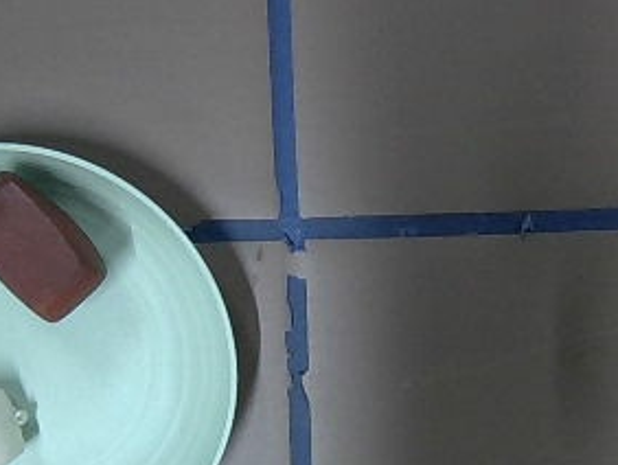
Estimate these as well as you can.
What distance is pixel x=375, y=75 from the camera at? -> 45.5 cm
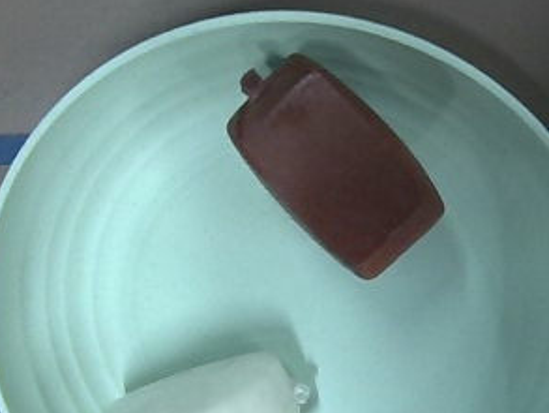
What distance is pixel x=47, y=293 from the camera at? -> 28.8 cm
